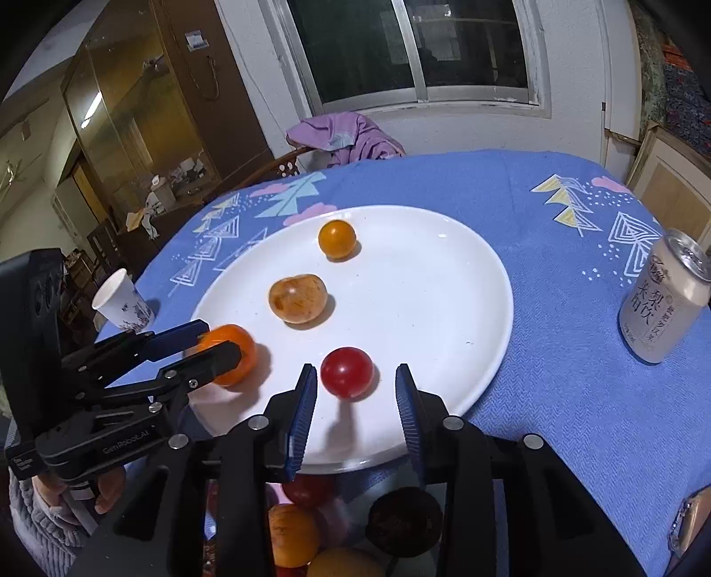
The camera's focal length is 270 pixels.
Q: Measure how much further back the surface at (x=473, y=180) is relative to the surface at (x=166, y=405). A rough figure will do.
A: 228 mm
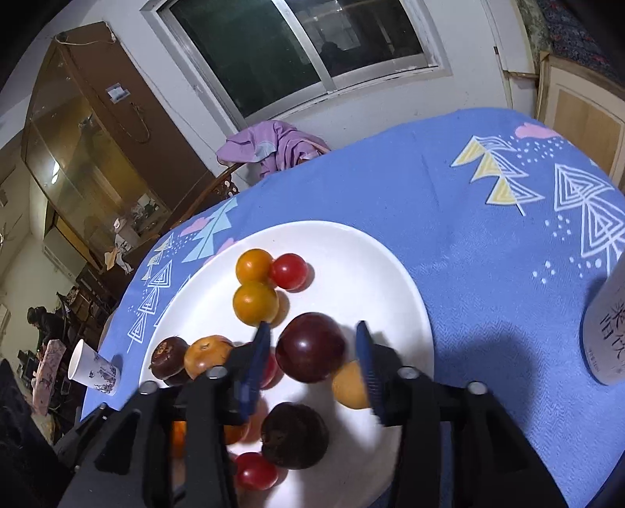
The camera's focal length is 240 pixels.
Q: Measure how much further back the surface at (x=294, y=110) is relative to the surface at (x=204, y=306). A rough figure will do.
A: 785 mm
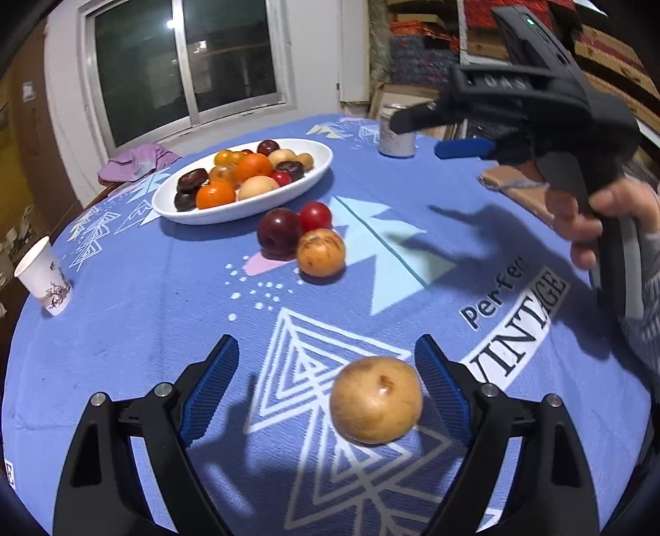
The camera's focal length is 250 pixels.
Q: Measure how much further back the surface at (x=248, y=60) is relative to the surface at (x=257, y=200). A rough figure will do.
A: 821 mm
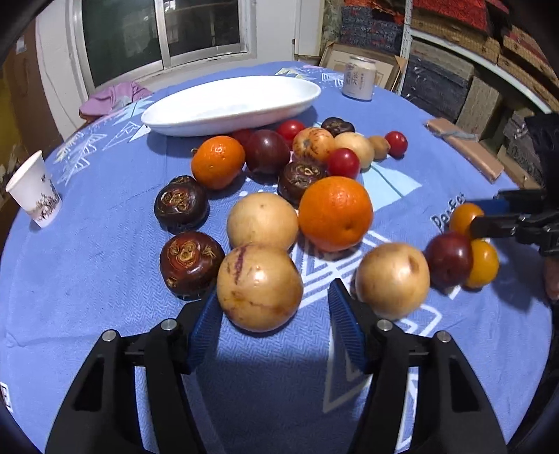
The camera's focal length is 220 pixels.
Q: Measure how much further back the surface at (x=390, y=136) is relative to the surface at (x=313, y=171). A rough figure will do.
A: 46 mm
